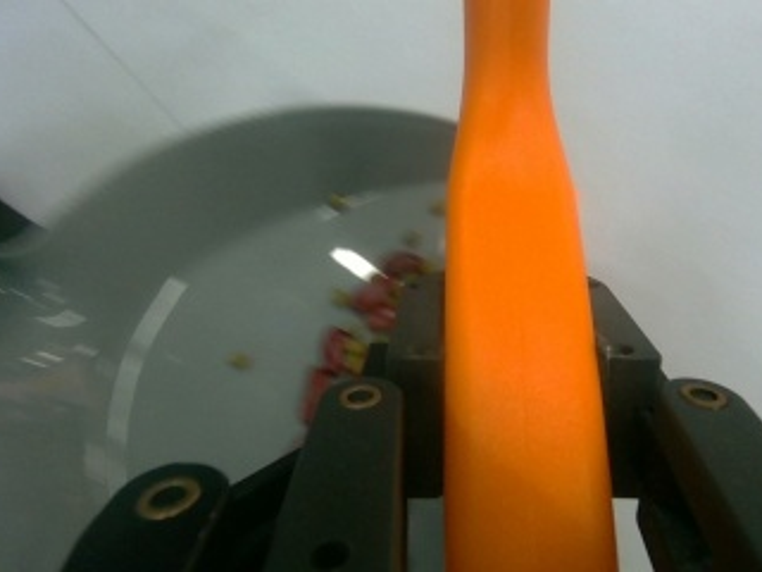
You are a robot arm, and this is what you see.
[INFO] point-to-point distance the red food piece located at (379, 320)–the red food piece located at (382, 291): 1 cm
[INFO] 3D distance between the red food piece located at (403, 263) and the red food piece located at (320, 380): 5 cm
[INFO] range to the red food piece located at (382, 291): 17 cm
